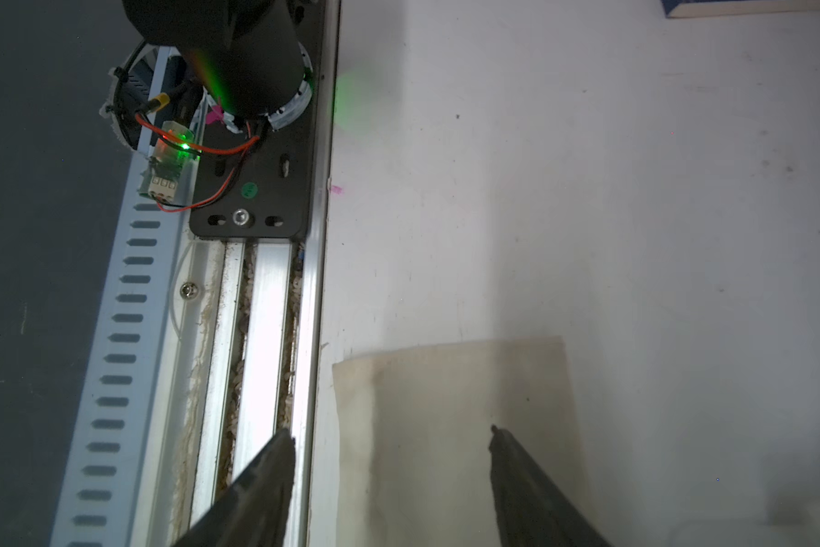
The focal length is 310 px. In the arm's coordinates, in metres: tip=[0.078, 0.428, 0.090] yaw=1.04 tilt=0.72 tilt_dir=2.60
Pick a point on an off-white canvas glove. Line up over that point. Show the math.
Off-white canvas glove: at (448, 392)
Spot straight below the gripper: (387, 408)
Gap right in the image ≈ 0.032 m
Gap up in the image ≈ 0.008 m
Image right, in the arm's axes = (cos(yaw), sin(yaw)) = (cos(1.04), sin(1.04)) = (0.506, 0.862)
Image up, in the arm's axes = (-sin(yaw), cos(yaw)) = (-0.862, 0.506)
Move = gap right × image right + gap up × image up = 0.032 × (0.506, 0.862) + 0.008 × (-0.862, 0.506) = (0.009, 0.032) m
Goal = tip + move = (0.078, 0.428) + (0.009, 0.032) = (0.087, 0.460) m
Length of the move = √(0.009² + 0.032²) = 0.033 m
Lined up to begin with (within 0.02 m)? 0.033 ≥ 0.02, so no
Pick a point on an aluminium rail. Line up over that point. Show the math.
Aluminium rail: at (268, 308)
Spot straight below the gripper: (387, 408)
Gap right in the image ≈ -0.072 m
Gap up in the image ≈ 0.051 m
Image right, in the arm's axes = (cos(yaw), sin(yaw)) = (cos(1.04), sin(1.04)) = (0.506, 0.862)
Image up, in the arm's axes = (-sin(yaw), cos(yaw)) = (-0.862, 0.506)
Move = gap right × image right + gap up × image up = -0.072 × (0.506, 0.862) + 0.051 × (-0.862, 0.506) = (-0.080, -0.036) m
Goal = tip + move = (0.078, 0.428) + (-0.080, -0.036) = (-0.002, 0.392) m
Length of the move = √((-0.080)² + (-0.036)²) = 0.088 m
Lined up to begin with (within 0.02 m)? 0.088 ≥ 0.02, so no
